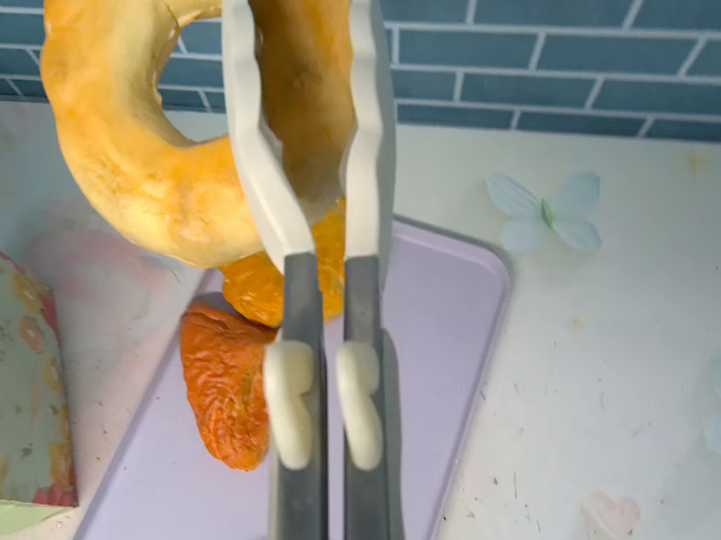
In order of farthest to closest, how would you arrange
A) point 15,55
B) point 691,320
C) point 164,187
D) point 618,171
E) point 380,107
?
1. point 15,55
2. point 618,171
3. point 691,320
4. point 164,187
5. point 380,107

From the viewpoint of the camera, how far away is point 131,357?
43.7 centimetres

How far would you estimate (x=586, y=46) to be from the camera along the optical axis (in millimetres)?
464

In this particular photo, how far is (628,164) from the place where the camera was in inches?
19.64

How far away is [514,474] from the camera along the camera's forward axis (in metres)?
0.382

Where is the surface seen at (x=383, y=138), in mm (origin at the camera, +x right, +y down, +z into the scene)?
(4, -25, 107)

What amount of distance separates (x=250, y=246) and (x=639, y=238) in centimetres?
43.0

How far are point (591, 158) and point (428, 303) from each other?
0.215m

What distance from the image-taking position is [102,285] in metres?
0.474

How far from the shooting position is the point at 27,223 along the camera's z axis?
0.514 m

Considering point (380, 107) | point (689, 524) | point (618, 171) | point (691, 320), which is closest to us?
point (380, 107)

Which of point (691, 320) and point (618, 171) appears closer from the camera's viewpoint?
point (691, 320)

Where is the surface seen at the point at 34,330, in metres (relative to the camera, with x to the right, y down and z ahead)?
(-0.276, 0.049, 0.391)

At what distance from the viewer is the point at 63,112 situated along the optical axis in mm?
144

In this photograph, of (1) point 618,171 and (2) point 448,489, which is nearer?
(2) point 448,489

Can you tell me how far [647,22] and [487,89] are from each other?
128 millimetres

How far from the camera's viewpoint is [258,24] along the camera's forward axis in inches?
5.39

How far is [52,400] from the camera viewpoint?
0.383 metres

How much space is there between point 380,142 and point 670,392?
1.345ft

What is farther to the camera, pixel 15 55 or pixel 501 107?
pixel 15 55

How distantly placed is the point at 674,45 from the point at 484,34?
0.502 feet

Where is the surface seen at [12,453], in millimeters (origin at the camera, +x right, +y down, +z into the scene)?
(-252, 124, 320)

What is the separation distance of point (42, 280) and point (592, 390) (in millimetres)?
528
